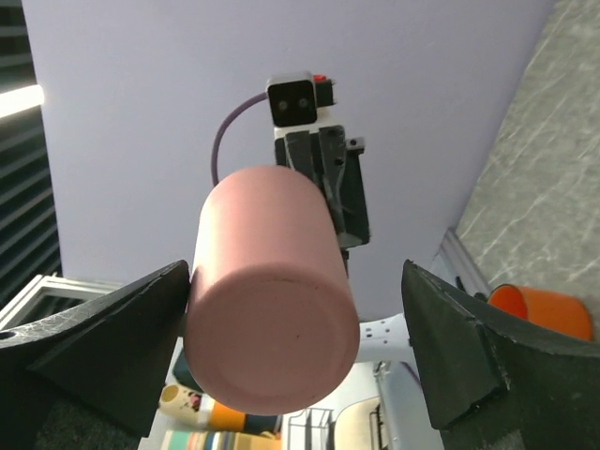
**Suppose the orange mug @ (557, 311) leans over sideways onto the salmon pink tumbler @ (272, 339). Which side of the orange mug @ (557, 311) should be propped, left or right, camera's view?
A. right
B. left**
B.

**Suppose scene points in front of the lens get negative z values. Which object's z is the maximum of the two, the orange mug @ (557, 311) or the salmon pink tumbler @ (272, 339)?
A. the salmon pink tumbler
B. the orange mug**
A.

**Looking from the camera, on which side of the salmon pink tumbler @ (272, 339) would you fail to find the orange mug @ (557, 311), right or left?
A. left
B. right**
A.

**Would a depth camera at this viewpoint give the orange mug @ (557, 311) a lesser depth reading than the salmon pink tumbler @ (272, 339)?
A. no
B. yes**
A.

